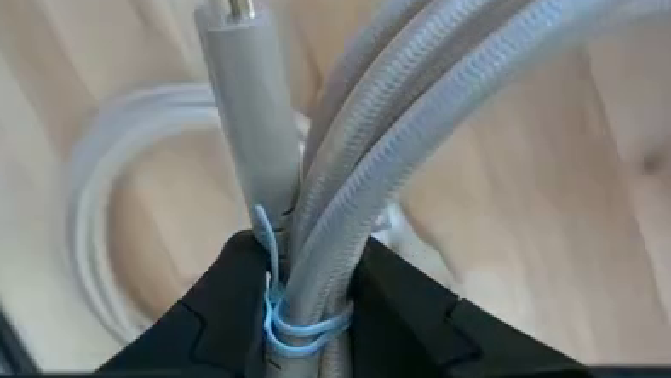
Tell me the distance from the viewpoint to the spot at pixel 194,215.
22.5 centimeters

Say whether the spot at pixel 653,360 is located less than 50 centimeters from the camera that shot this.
yes

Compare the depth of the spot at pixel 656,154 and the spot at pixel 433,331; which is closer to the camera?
the spot at pixel 433,331

